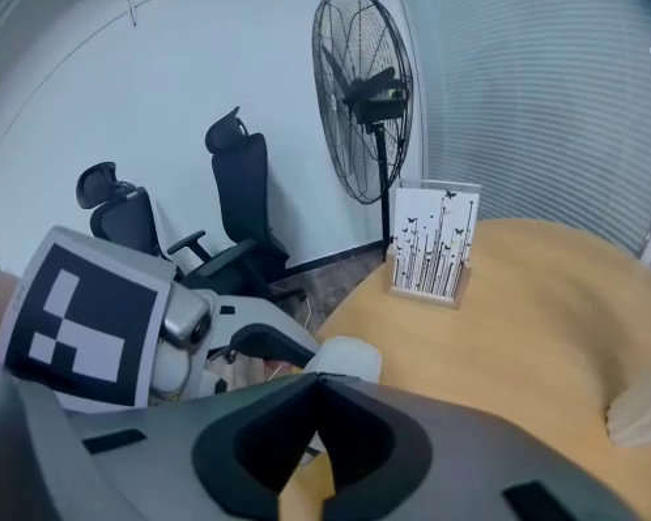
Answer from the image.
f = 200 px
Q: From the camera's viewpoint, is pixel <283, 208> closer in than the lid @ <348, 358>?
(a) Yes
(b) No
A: b
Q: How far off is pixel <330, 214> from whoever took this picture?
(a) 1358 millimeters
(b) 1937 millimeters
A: a
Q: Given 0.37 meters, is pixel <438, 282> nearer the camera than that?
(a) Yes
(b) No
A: a
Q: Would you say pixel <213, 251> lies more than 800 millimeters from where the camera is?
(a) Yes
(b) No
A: a
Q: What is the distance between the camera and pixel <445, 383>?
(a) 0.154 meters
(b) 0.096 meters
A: a
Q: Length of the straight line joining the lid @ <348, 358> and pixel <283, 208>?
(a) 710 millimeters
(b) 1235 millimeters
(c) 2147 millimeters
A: b
